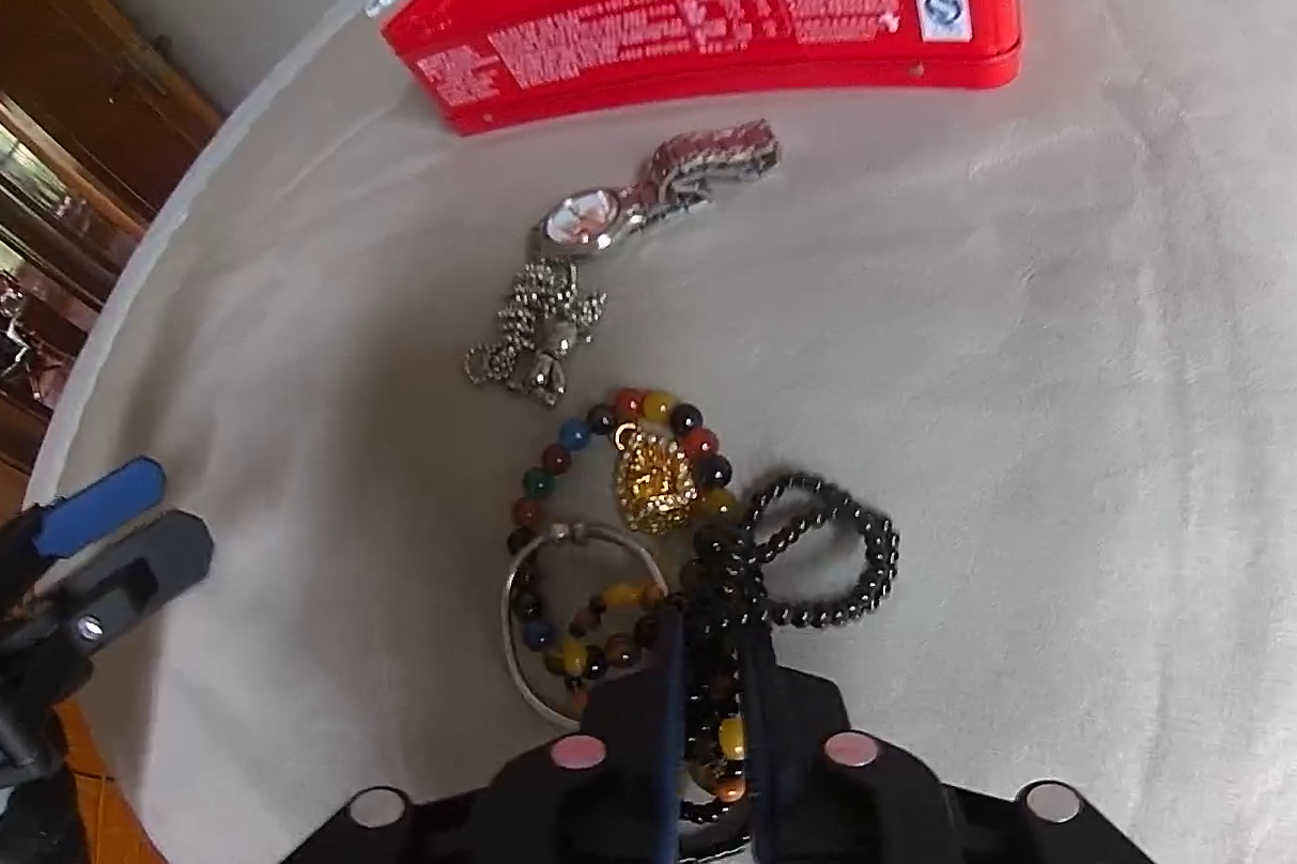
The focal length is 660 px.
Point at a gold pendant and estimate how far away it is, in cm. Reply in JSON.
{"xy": [653, 473], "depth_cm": 14.9}
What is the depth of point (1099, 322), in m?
0.131
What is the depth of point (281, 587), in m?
0.186
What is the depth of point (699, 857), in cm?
11.1
